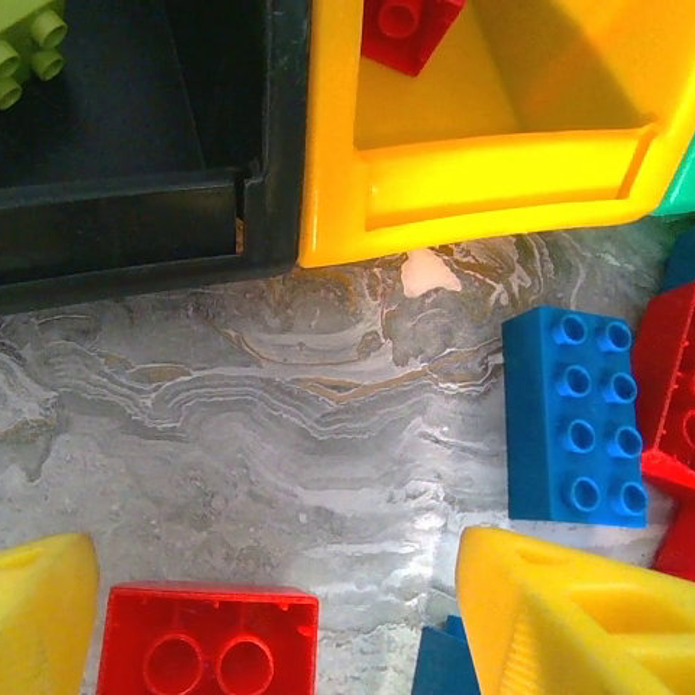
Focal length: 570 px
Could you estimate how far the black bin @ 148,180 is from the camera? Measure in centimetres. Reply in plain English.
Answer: The depth of the black bin @ 148,180 is 12.6 cm.
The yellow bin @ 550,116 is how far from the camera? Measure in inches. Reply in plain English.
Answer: The distance between the lens and the yellow bin @ 550,116 is 7.8 in.
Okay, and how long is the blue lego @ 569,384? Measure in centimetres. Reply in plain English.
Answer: Along its longest axis, the blue lego @ 569,384 measures 6.1 cm.
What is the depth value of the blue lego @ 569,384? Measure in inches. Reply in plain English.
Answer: The range from the camera to the blue lego @ 569,384 is 6.6 in.
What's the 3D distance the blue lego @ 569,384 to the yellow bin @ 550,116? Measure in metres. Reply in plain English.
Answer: The blue lego @ 569,384 and the yellow bin @ 550,116 are 0.098 m apart.
